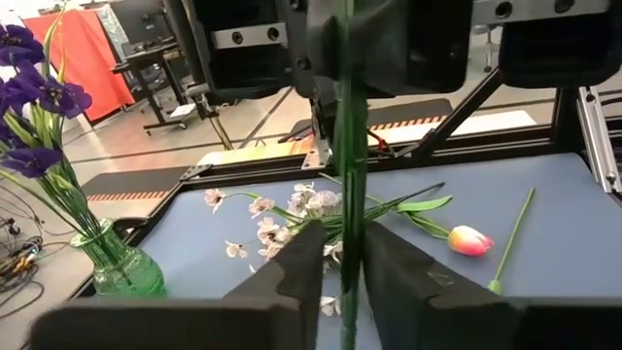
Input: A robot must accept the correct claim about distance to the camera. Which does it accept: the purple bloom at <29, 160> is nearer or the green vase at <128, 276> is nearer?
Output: the purple bloom is nearer
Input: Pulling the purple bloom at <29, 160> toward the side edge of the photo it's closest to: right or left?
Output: left
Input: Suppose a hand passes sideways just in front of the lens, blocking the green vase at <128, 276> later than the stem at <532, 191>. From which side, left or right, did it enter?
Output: right
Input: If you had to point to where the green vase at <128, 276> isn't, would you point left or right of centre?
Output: right
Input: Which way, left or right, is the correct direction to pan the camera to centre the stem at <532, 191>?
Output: right
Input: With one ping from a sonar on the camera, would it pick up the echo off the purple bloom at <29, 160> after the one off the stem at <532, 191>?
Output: no
